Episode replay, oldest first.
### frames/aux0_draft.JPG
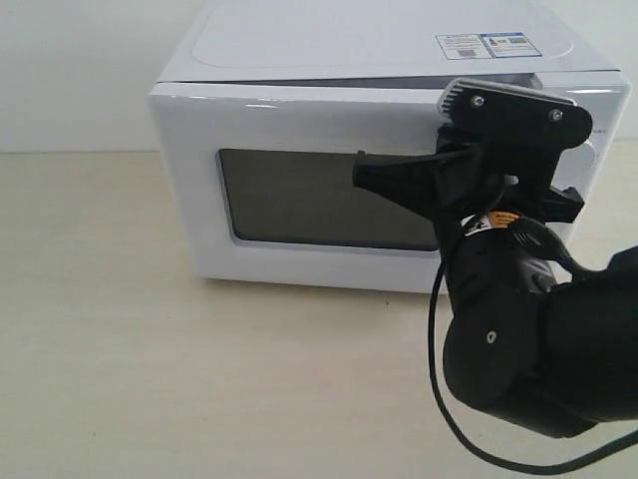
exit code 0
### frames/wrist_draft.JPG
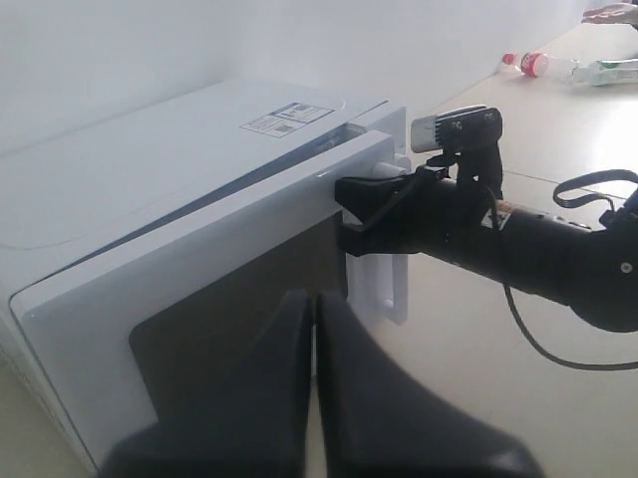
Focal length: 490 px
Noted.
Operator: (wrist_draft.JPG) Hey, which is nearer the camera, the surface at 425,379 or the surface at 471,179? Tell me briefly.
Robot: The surface at 471,179 is nearer the lens.
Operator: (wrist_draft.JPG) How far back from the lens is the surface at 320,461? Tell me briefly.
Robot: The depth is 46.5 cm.
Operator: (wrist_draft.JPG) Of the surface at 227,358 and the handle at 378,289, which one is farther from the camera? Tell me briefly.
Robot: I think the handle at 378,289.
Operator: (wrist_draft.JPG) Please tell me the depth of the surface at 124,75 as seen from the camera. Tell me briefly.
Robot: Somewhere near 61.4 cm.
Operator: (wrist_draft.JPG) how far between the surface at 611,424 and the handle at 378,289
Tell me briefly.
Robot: roughly 25.8 cm
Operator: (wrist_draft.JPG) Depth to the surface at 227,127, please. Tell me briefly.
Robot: I'd estimate 55.8 cm.
